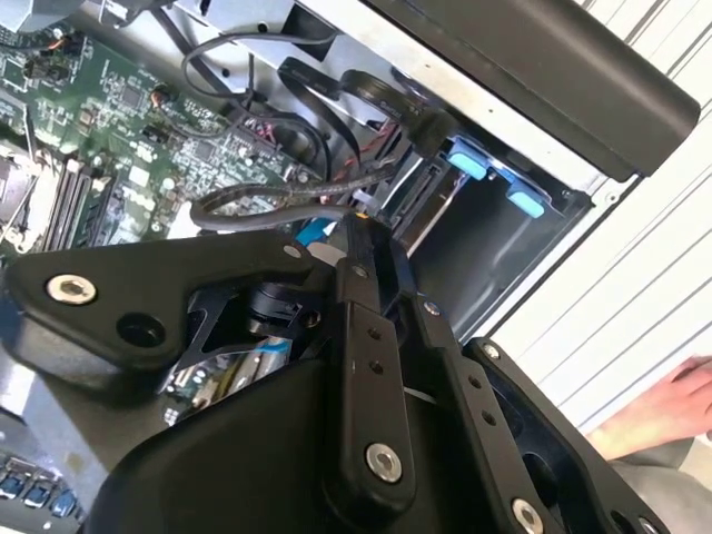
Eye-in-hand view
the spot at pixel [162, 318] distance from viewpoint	2.9 in
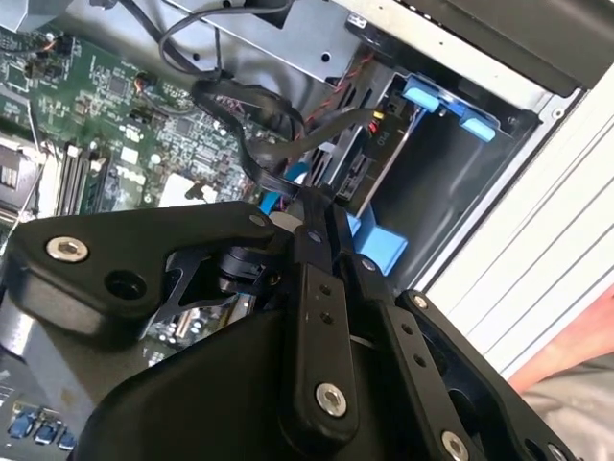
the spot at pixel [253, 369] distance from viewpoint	2.9 in
